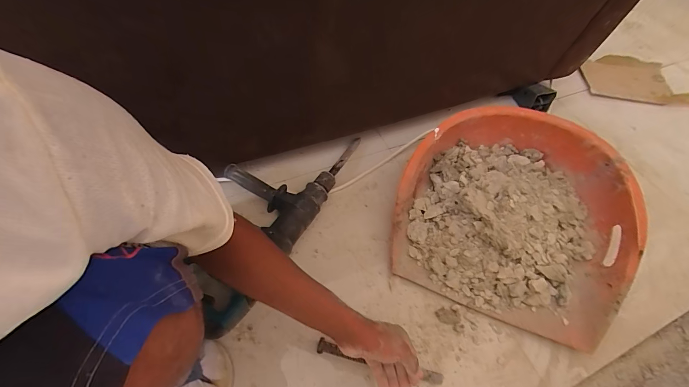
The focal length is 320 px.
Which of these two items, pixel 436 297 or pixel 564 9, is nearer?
pixel 436 297

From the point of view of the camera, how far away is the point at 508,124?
27.48 inches

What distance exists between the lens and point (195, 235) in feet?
0.885

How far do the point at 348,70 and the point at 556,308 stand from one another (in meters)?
0.612

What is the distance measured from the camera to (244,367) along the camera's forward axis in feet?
1.774

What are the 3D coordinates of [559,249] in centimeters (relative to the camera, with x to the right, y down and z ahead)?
(43.1, 11.3, 63.8)

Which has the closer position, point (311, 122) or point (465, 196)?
point (465, 196)

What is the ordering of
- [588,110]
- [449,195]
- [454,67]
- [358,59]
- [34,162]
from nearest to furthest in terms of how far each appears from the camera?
[34,162], [358,59], [449,195], [454,67], [588,110]

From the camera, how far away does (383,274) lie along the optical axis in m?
0.645

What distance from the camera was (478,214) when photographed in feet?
2.000

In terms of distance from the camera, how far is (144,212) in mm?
199

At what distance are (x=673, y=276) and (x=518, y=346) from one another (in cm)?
42.4

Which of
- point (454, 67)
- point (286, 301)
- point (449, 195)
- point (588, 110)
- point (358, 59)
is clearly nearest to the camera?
point (286, 301)

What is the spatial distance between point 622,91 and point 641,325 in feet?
2.525

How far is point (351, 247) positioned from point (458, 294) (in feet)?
0.753

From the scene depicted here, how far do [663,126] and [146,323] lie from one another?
1.342 metres

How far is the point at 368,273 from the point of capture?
643 mm

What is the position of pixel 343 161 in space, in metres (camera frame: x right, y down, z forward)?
(-0.003, -0.079, 0.782)

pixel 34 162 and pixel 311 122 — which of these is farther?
pixel 311 122

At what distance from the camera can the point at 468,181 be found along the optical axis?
69.8 centimetres

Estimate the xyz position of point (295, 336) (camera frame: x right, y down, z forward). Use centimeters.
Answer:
(-9.0, 25.9, 57.5)

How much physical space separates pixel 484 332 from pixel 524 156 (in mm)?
395

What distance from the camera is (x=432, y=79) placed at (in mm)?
778
